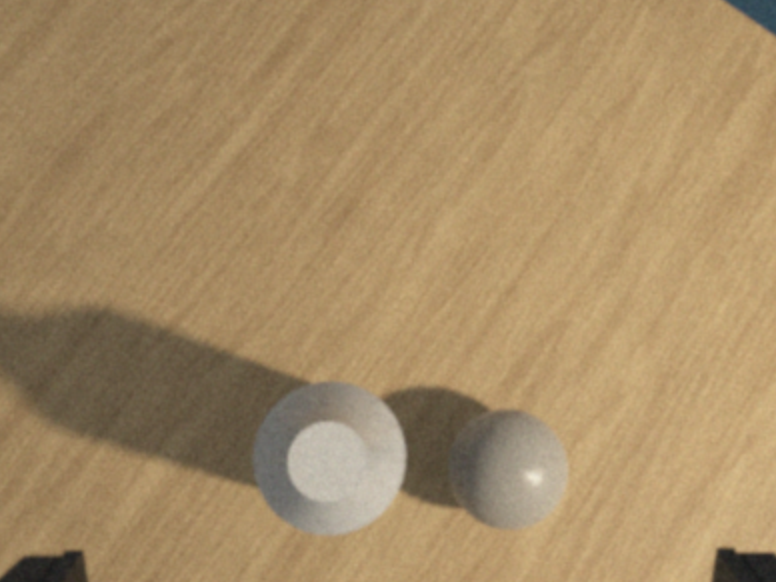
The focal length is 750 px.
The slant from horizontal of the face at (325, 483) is 0 deg.
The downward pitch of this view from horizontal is 79 deg.
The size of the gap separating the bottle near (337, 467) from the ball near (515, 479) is 0.033 m.
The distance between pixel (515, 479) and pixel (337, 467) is 0.147 m.
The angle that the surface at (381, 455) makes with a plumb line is 31 deg.
